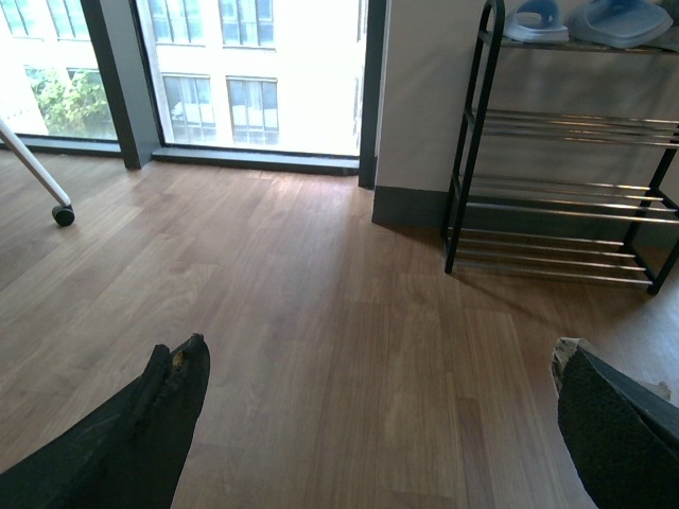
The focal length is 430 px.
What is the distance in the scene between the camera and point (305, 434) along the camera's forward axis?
63.1cm

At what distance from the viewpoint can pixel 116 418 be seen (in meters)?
0.07

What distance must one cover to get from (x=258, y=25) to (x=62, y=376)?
44.43 inches

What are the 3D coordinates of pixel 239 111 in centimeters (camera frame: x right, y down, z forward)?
(-34.4, -51.4, 146.4)

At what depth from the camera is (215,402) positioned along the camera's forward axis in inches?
26.35

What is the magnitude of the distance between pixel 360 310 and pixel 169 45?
113.2cm

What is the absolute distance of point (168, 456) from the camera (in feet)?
0.26

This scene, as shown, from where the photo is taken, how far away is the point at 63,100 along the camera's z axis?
1.50m

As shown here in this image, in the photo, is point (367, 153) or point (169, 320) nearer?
point (169, 320)

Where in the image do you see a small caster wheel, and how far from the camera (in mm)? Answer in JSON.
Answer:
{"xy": [63, 215], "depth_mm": 1120}

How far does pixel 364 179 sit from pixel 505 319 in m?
0.70

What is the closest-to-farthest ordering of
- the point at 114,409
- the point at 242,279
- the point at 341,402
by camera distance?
the point at 114,409
the point at 341,402
the point at 242,279

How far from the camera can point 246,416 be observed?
650 millimetres

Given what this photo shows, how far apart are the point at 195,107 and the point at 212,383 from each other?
1112 mm

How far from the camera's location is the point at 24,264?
975 millimetres

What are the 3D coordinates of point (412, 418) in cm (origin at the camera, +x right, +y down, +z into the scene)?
(11.4, 24.5, 65.4)

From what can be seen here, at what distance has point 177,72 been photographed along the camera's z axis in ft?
4.66

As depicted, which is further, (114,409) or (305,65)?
(305,65)
